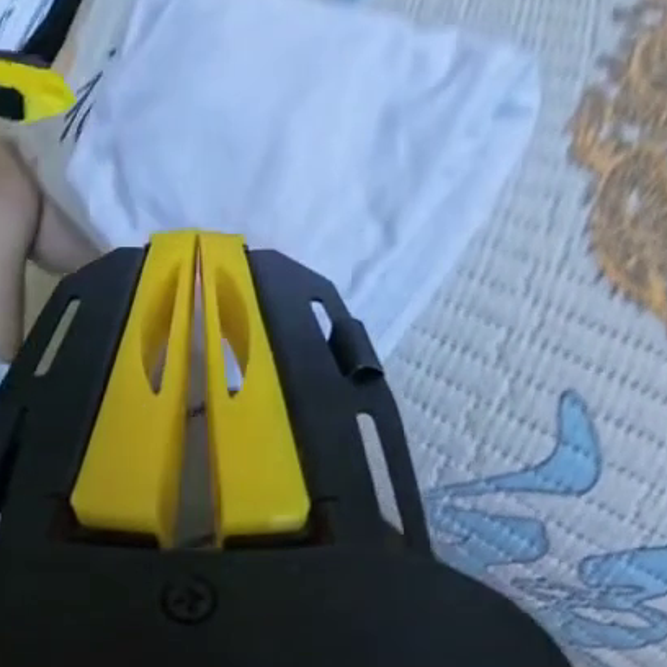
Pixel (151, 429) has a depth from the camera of 69 millimeters.
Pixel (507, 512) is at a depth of 152 millimeters.
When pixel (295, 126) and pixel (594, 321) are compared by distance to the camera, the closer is pixel (594, 321).
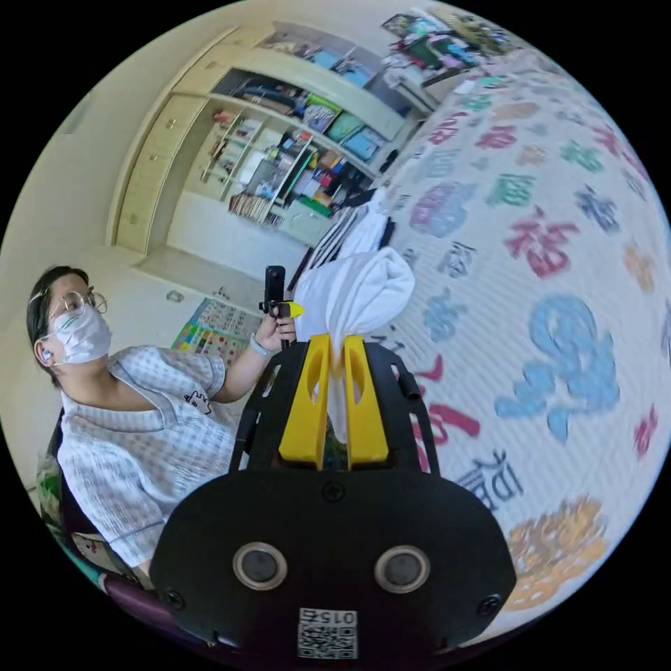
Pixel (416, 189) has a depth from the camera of 392 millimeters.
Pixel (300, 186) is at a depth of 1680 millimeters.
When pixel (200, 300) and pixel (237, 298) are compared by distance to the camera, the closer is pixel (200, 300).
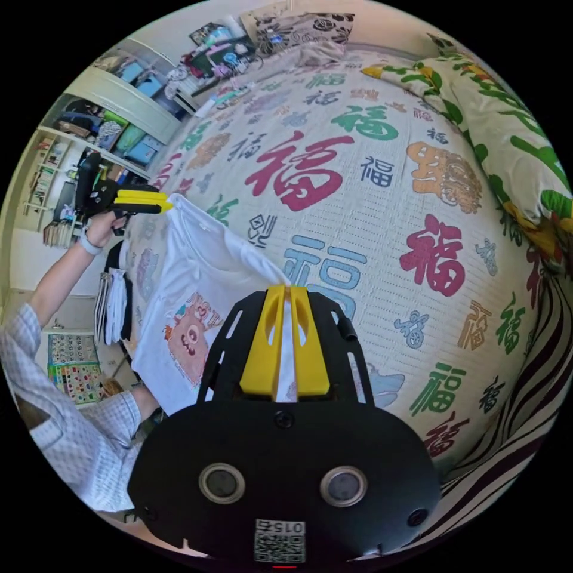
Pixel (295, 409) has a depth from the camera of 47 millimeters.
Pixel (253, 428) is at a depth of 41 millimeters.
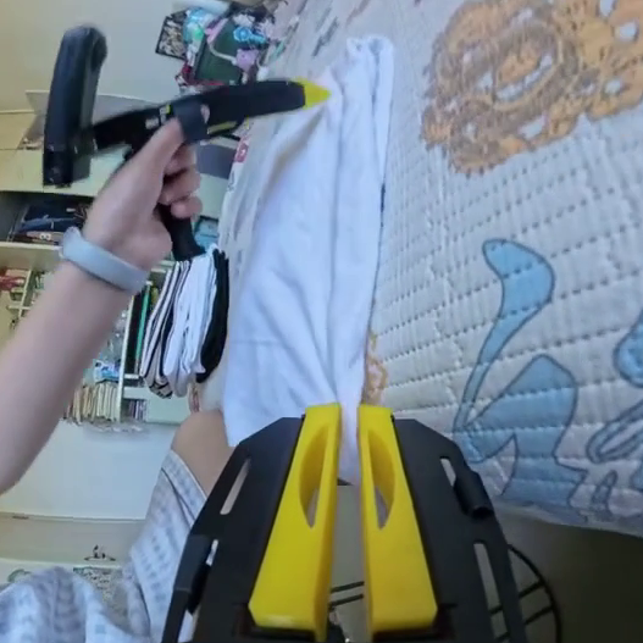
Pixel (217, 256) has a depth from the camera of 665 millimeters.
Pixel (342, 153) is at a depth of 212 millimeters.
